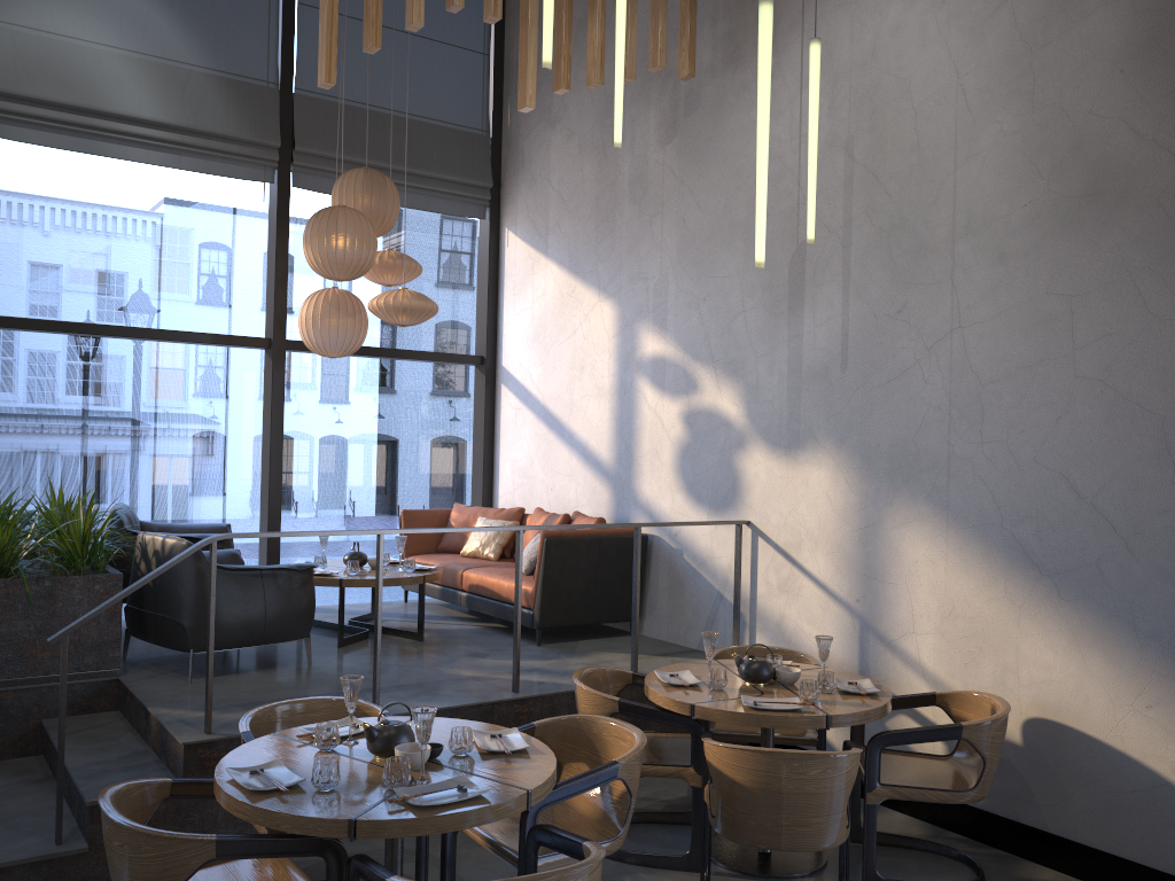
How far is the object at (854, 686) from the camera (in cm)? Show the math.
Endpoints: (837, 688), (878, 688)
Actual span: about 18.2 cm
Span in pixels = 878 - 837 = 41 px
Focal length: about 1020 px
Distance from the camera = focal length * actual span / span in pixels = 1020 * 18.2 / 41 = 452.8 cm
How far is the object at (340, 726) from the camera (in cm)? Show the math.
Endpoints: (294, 735), (371, 721)
Actual span: about 27.7 cm
Span in pixels = sqrt((371 - 294)^2 + (735 - 721)^2) = 78 px
Distance from the camera = focal length * actual span / span in pixels = 1020 * 27.7 / 78 = 362.2 cm
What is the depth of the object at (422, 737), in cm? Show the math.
Endpoints: (429, 706), (419, 776)
Actual span: about 21.7 cm
Span in pixels = sqrt((429 - 419)^2 + (776 - 706)^2) = 71 px
Distance from the camera = focal length * actual span / span in pixels = 1020 * 21.7 / 71 = 311.7 cm
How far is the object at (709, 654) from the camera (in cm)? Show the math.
Endpoints: (714, 631), (708, 684)
Actual span: about 24.2 cm
Span in pixels = sqrt((714 - 708)^2 + (684 - 631)^2) = 53 px
Distance from the camera = focal length * actual span / span in pixels = 1020 * 24.2 / 53 = 465.7 cm
